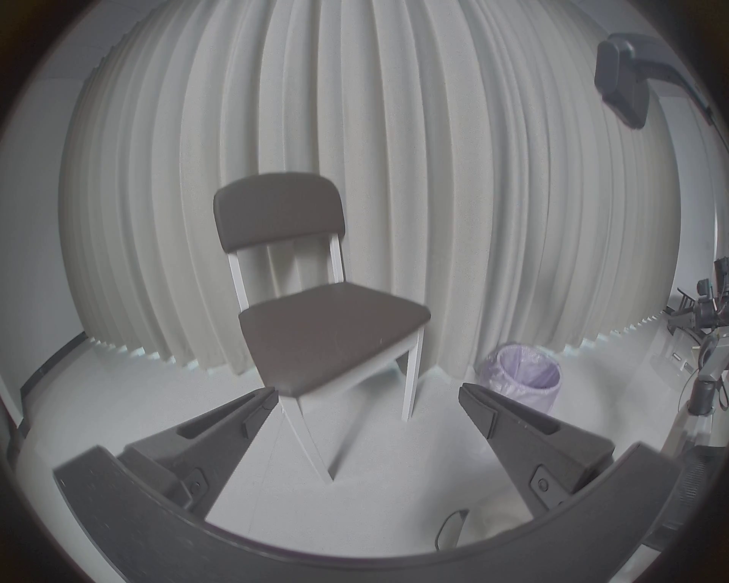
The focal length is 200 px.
(1) Looking at this photo, what's the depth of pixel (372, 365)?
Solution: around 36.9 cm
(2) Is pixel (243, 263) nearer the camera than pixel (295, 311), or is it the reverse?
Solution: pixel (295, 311)
(3) What depth does the camera see pixel (203, 240) at?
Solution: around 58.8 cm
(4) What depth would a depth sensor at the camera report for pixel (291, 156)?
Solution: around 52.4 cm
(5) How far back from the lens is pixel (505, 183)?
Solution: around 50.2 cm
(6) Guess how far pixel (245, 175) is from the lens.
Solution: around 53.4 cm
(7) Distance of pixel (295, 311) relative to pixel (243, 263)?
Solution: around 32.0 cm
